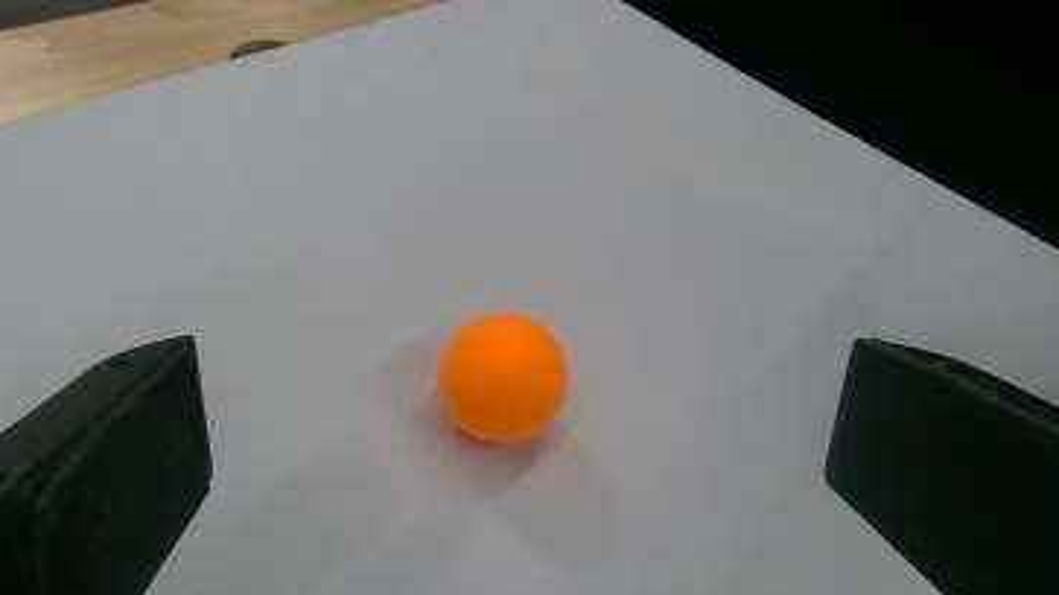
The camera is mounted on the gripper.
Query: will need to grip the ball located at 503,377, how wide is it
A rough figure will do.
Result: approx. 4 centimeters
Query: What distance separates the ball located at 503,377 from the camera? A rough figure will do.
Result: approx. 18 centimeters
